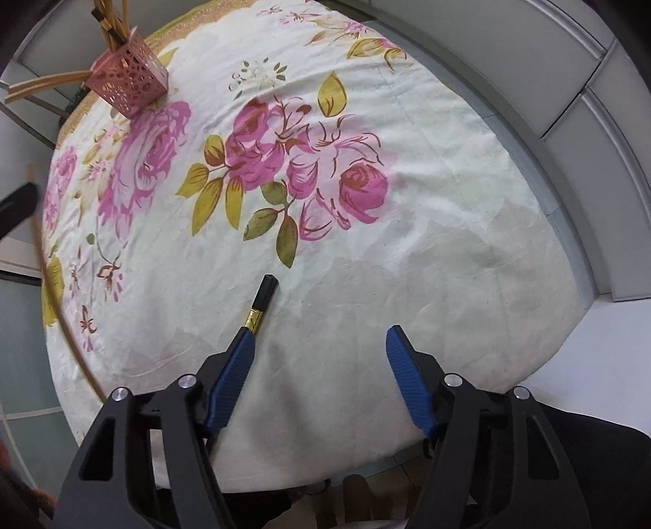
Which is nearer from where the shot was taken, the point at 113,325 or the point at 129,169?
the point at 113,325

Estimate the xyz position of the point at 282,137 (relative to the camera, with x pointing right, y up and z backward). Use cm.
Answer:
(-2.8, 9.6, -16.3)

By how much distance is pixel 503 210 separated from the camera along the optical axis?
12.8cm

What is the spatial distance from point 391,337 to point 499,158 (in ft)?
0.49

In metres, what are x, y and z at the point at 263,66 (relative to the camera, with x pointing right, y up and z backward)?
(-0.058, 0.204, -0.186)

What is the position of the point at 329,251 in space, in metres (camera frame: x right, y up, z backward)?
(0.005, 0.010, -0.145)

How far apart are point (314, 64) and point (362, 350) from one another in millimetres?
239

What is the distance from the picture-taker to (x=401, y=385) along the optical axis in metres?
0.10

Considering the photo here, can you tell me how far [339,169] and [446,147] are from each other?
0.08m

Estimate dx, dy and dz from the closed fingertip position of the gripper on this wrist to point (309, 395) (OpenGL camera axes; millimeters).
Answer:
(-8, -37, -3)

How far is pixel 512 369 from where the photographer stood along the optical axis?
0.370 feet

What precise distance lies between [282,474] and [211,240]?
16.8cm

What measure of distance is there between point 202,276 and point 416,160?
0.529 feet

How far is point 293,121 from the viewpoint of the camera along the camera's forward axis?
16.5cm

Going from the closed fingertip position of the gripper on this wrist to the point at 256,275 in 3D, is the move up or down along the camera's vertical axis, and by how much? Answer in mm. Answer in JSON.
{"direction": "up", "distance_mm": 33}

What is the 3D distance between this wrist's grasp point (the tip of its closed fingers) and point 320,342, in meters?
0.009

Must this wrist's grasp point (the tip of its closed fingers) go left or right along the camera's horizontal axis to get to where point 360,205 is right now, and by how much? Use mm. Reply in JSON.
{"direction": "right", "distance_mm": 23}

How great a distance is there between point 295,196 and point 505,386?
0.598 ft

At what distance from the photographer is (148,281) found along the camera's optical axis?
0.537ft

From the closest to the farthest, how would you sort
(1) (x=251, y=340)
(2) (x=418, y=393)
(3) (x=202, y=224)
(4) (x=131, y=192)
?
(2) (x=418, y=393), (1) (x=251, y=340), (3) (x=202, y=224), (4) (x=131, y=192)

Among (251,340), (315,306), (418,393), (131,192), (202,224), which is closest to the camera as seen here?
(418,393)

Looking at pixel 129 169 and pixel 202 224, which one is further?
pixel 129 169

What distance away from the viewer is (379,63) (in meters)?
0.16

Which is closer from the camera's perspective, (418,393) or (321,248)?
(418,393)

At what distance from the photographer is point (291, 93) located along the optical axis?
0.17 metres

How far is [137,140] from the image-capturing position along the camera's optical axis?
200 mm

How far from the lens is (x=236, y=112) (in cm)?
17.7
